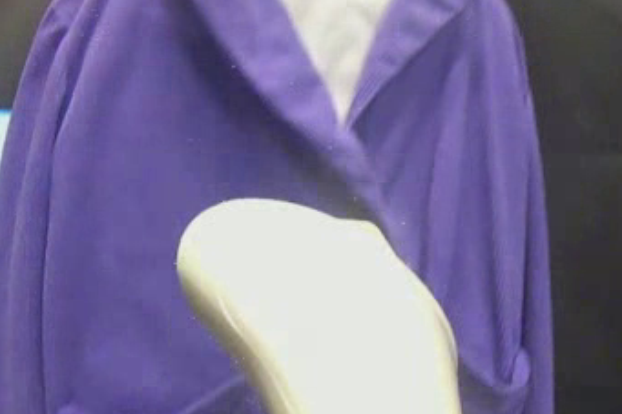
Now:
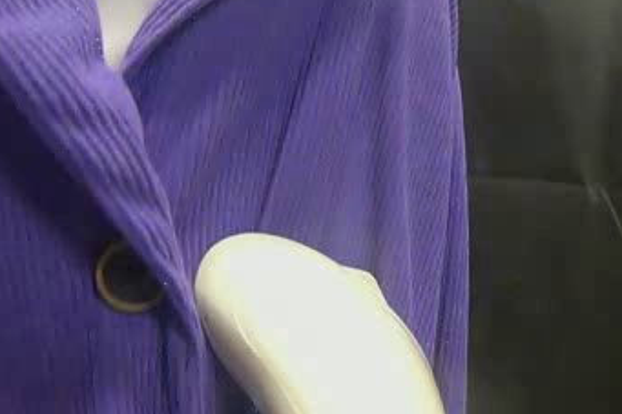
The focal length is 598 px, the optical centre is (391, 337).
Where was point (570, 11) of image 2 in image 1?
out of view
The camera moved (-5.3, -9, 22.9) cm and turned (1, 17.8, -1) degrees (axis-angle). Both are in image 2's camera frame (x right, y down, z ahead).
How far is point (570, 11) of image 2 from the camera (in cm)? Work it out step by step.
In image 1: out of view, so can't triangulate
Depth by eye ≈ 65.0 cm
